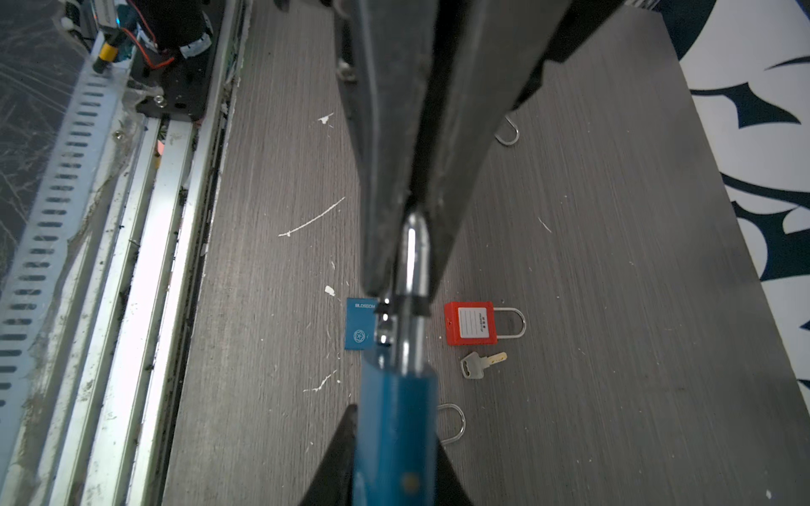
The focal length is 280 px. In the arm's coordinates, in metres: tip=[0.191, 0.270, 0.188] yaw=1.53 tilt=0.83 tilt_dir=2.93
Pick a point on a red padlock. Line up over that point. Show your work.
Red padlock: pixel (468, 317)
Going straight down, the gripper lands at: (347, 383)
Offset right in the picture ≈ 0.114 m
Offset up in the picture ≈ 0.056 m
Picture right, in the arm's axes = (cos(yaw), sin(yaw)) = (cos(1.53), sin(1.53)) = (0.041, 0.999)
Picture up, in the arm's axes = (-sin(yaw), cos(yaw)) = (-0.999, 0.041)
Move = offset right × picture right + offset up × picture up = 0.114 × (0.041, 0.999) + 0.056 × (-0.999, 0.041) = (-0.051, 0.116) m
New position = tip + move = (0.191, 0.270) + (-0.051, 0.116) = (0.140, 0.386) m
Length of the move = √((-0.051)² + 0.116²) = 0.127 m
Lined up already (within 0.02 m)? 0.127 ≥ 0.02, so no
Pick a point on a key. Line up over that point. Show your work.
Key: pixel (473, 364)
Going straight down, the gripper lands at: (347, 383)
Offset right in the picture ≈ 0.125 m
Offset up in the picture ≈ 0.015 m
Picture right, in the arm's axes = (cos(yaw), sin(yaw)) = (cos(1.53), sin(1.53)) = (0.041, 0.999)
Picture up, in the arm's axes = (-sin(yaw), cos(yaw)) = (-0.999, 0.041)
Move = offset right × picture right + offset up × picture up = 0.125 × (0.041, 0.999) + 0.015 × (-0.999, 0.041) = (-0.010, 0.125) m
New position = tip + move = (0.191, 0.270) + (-0.010, 0.125) = (0.181, 0.395) m
Length of the move = √((-0.010)² + 0.125²) = 0.125 m
Lined up already (within 0.02 m)? 0.125 ≥ 0.02, so no
